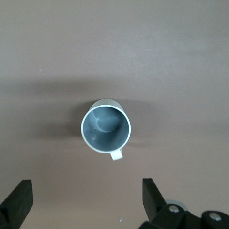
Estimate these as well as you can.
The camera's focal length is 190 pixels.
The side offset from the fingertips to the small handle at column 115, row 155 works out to 4.0 cm right.
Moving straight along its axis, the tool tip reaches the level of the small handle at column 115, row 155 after 17.8 cm.
